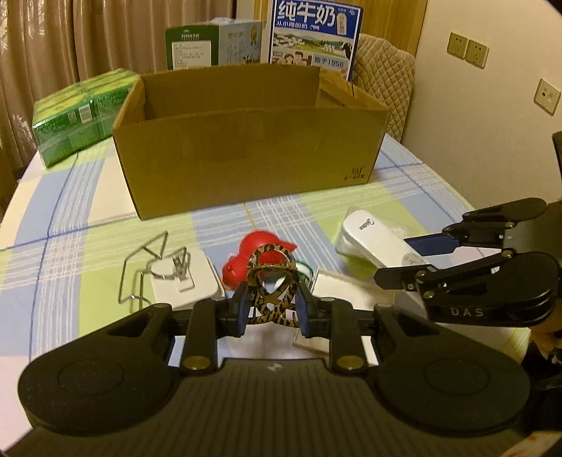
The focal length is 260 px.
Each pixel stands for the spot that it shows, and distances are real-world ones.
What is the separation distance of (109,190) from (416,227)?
0.451 m

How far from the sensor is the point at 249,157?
11.30 inches

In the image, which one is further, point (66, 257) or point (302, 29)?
point (302, 29)

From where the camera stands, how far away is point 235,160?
284 mm

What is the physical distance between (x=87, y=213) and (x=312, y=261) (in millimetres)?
308

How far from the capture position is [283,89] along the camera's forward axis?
17.40 inches

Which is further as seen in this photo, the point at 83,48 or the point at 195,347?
the point at 83,48

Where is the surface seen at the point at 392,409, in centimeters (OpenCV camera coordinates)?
(2.6, 4.0, 4.2)

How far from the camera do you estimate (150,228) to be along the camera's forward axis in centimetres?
29.4

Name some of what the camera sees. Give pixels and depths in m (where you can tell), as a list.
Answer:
- checked tablecloth [70,225]: 0.281 m
- red toy [255,240]
- remote [378,242]: 0.210 m
- wire clip [177,275]

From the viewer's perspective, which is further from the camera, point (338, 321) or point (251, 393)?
point (338, 321)

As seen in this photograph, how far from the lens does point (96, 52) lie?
35.18 inches

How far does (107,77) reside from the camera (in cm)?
46.4

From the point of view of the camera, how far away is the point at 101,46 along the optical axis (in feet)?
2.911

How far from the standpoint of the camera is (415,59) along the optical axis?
2.598 ft

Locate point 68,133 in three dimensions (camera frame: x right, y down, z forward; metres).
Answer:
(-0.384, -0.169, 0.356)

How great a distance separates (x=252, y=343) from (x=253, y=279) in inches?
3.92

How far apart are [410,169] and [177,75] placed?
1.471 feet
